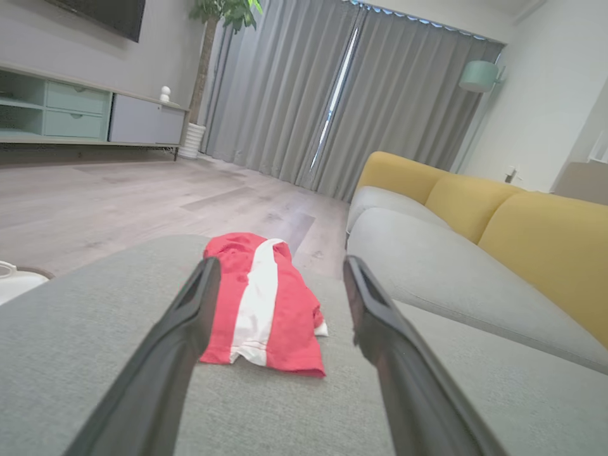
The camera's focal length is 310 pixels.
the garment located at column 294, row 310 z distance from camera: 0.30 m.
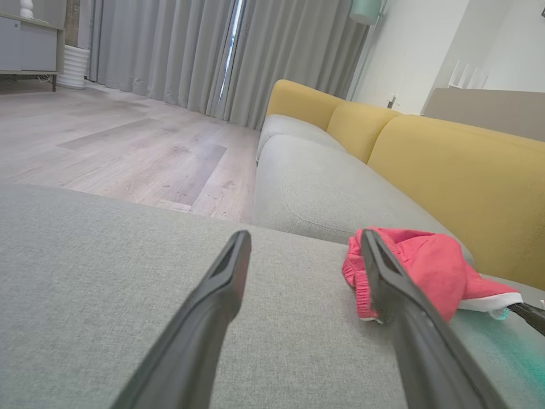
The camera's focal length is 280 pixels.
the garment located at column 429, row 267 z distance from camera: 0.29 m.
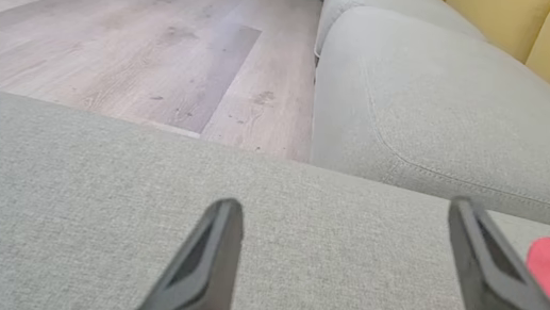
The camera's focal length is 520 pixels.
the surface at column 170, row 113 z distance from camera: 1.36 m.
